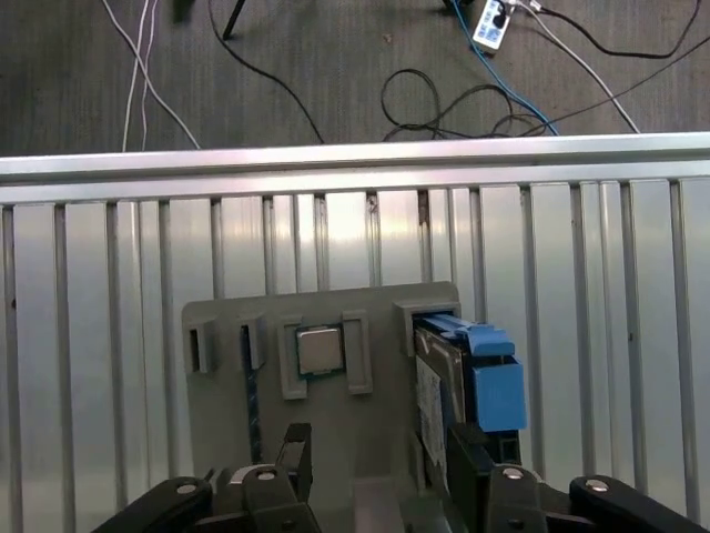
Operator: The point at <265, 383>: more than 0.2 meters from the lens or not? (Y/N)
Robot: Y
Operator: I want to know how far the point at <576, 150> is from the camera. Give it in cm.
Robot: 34.0 centimeters
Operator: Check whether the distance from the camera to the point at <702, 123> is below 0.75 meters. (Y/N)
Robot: N
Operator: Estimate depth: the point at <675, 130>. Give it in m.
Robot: 1.216 meters
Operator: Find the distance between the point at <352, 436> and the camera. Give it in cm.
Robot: 32.5 centimeters
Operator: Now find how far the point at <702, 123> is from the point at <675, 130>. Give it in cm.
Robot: 8.1 centimeters
